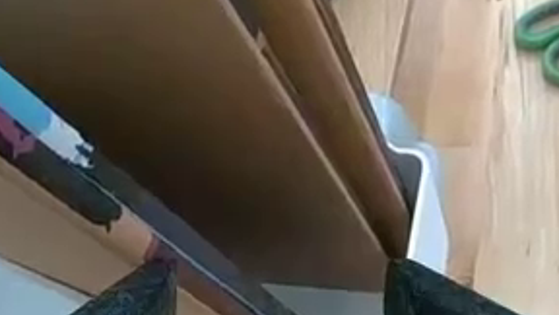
Query: Distance, the surface at 41,175 to the surface at 451,210?
a: 36.8 cm
b: 79.4 cm
c: 54.1 cm
Result: a
Query: How far back from the surface at 233,133 is the surface at 501,294 along the optical axis?
a: 23.9 cm
b: 5.7 cm
c: 14.8 cm
d: 9.2 cm
Result: a
Query: How far off is the surface at 420,125 from whoever took this picture?
a: 46.4 cm
b: 86.9 cm
Result: a
Query: Is the surface at 41,175 less than 17 cm from the camera?
a: Yes
b: No
Result: a
Query: From the viewpoint of this shot, is the surface at 404,209 under 34 cm away?
a: Yes
b: No
Result: a
